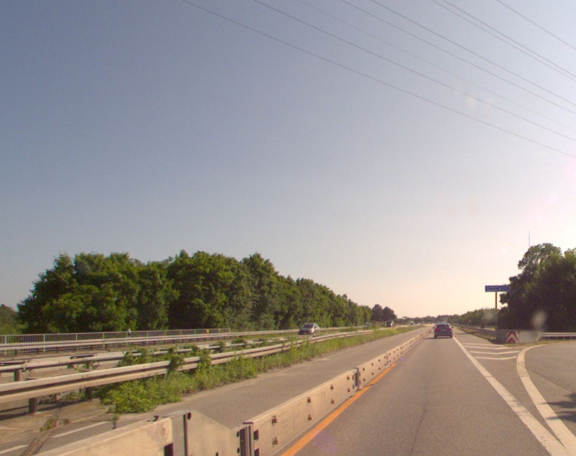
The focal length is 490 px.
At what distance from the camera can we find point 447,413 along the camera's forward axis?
749 centimetres

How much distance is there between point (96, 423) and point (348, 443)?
496 centimetres

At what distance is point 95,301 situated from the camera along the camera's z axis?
137 feet

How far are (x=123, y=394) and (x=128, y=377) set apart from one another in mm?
939

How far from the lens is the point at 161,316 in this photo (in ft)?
152

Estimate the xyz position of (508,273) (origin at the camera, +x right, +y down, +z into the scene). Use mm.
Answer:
(24885, 4512, 52302)

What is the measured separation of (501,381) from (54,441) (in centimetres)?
919

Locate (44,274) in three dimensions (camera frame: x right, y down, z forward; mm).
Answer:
(-18541, 4229, 47048)

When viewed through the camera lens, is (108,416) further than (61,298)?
No

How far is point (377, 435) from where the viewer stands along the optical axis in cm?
634

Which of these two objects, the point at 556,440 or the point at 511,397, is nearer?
the point at 556,440

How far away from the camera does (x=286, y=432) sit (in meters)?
6.16

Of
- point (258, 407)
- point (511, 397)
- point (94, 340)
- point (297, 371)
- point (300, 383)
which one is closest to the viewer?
point (511, 397)

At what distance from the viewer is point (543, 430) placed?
5838mm

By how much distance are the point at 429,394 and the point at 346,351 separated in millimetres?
19611

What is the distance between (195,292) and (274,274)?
778 inches

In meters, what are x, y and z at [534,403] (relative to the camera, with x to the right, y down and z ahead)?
(4.46, 3.11, 7.90)

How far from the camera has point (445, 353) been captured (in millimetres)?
22796

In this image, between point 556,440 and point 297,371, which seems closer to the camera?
point 556,440

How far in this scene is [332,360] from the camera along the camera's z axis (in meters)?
22.1

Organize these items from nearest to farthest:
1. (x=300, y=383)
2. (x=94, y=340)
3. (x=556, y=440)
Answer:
(x=556, y=440) → (x=300, y=383) → (x=94, y=340)

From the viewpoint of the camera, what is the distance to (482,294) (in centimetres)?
5222

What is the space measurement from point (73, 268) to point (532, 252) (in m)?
52.8
